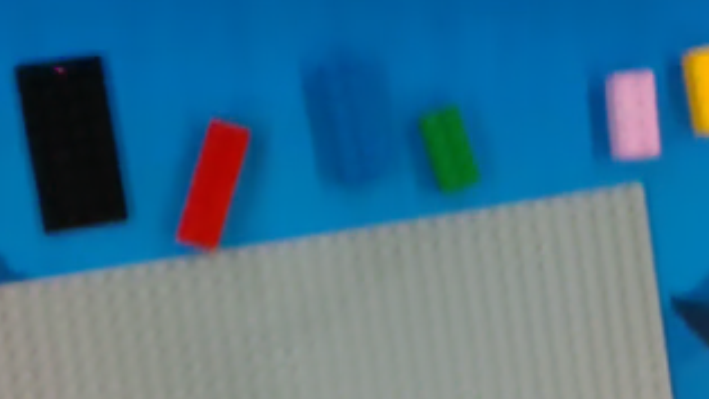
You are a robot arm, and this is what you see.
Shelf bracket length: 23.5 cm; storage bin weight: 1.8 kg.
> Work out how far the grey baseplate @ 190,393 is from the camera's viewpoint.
39.7cm
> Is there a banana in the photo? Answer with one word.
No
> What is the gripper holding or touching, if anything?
Nothing that can be seen
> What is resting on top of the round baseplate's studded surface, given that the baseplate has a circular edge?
The baseplate isn't round; the part in view has straight edges and a corner.
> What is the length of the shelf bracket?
The shelf bracket is 23.5 cm long.
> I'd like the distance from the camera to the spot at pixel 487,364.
40.8cm
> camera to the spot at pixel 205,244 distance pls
39.1cm
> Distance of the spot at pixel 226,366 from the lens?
39.8cm
